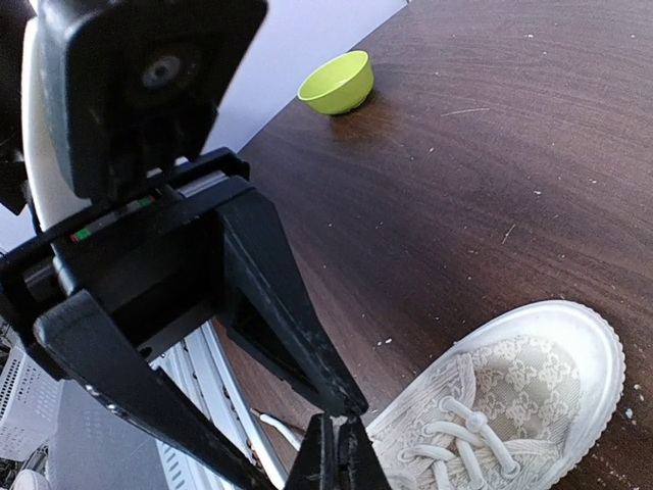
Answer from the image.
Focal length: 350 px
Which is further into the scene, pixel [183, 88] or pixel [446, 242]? Pixel [446, 242]
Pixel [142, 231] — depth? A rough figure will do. ~9 cm
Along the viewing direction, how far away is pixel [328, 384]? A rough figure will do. ~10 cm
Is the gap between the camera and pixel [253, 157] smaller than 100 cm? Yes
